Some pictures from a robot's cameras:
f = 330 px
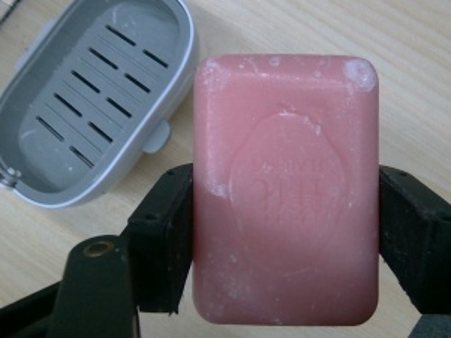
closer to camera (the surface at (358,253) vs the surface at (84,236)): surface at (358,253)
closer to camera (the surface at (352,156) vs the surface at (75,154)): surface at (352,156)
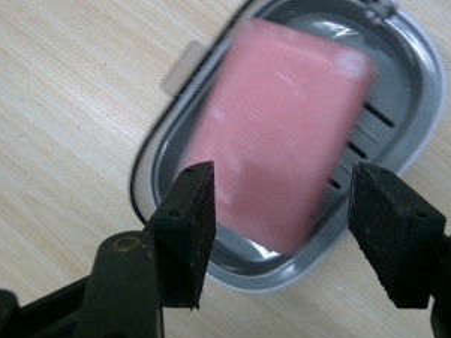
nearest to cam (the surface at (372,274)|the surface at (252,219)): surface at (252,219)
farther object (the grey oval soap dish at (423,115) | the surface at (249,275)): surface at (249,275)
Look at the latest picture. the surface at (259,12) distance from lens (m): 0.159
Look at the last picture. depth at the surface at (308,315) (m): 0.183
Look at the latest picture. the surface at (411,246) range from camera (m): 0.068
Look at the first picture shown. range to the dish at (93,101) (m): 0.194
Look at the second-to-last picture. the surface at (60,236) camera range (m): 0.222
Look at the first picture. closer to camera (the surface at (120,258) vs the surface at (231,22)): surface at (120,258)
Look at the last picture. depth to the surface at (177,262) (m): 0.074
